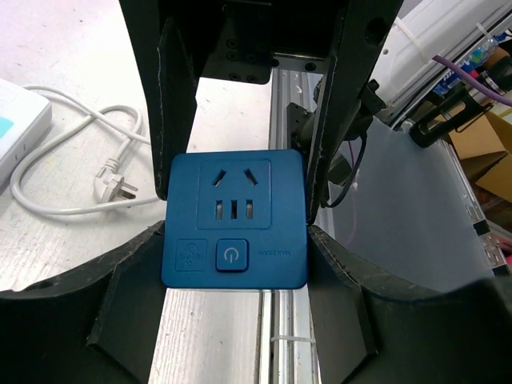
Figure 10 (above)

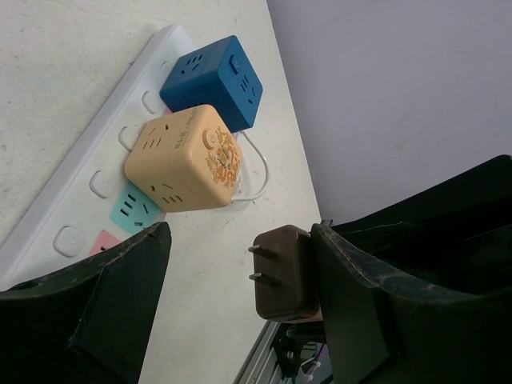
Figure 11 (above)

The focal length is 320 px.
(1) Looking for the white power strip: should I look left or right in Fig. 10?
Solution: Left
